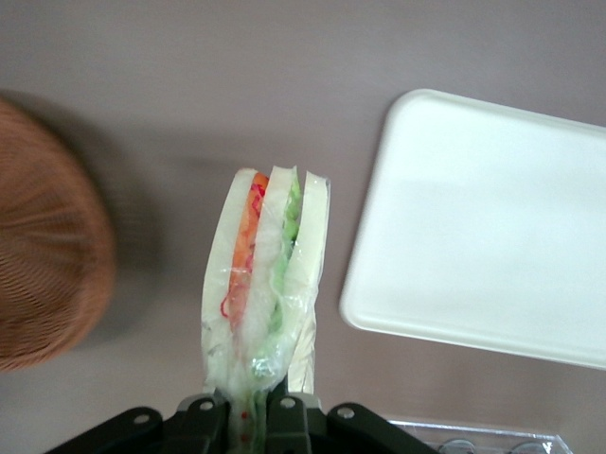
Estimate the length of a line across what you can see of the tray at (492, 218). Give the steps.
Real span ≈ 27.4 cm
Edge pixels: (471, 346), (511, 108)
Span in the image = √((511 - 471)² + (346 - 108)²) = 241 px
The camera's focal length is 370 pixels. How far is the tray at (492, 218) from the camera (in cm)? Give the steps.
Distance = focal length × real span / span in the image = 370 × 27.4 / 241 = 42.1 cm
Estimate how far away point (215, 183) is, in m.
0.382
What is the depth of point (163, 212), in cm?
39.1
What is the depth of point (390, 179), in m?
0.381
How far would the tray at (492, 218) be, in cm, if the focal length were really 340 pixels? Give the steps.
Distance = focal length × real span / span in the image = 340 × 27.4 / 241 = 38.7 cm
